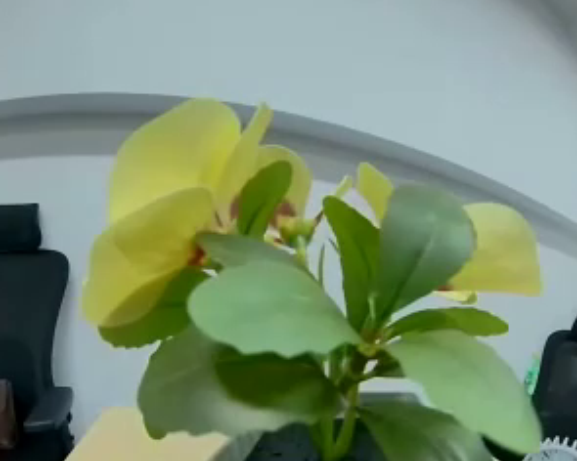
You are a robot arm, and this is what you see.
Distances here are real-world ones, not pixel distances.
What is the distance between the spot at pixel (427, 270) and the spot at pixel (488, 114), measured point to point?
156.5 cm
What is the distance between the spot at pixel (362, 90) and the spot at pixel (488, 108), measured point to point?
67.2 cm
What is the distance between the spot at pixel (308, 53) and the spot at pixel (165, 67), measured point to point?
47.7 cm
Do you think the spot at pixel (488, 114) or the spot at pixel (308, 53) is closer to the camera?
the spot at pixel (308, 53)
